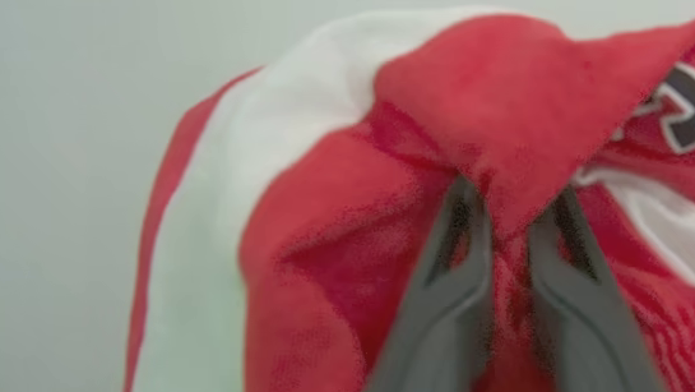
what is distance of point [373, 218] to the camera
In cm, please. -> 10
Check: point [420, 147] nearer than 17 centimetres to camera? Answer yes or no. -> yes
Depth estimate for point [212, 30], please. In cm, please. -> 55
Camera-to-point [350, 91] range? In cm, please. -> 11
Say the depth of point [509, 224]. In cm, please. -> 9
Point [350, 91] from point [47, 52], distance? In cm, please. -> 49
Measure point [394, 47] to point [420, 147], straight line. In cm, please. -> 2
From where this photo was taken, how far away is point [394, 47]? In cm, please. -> 11
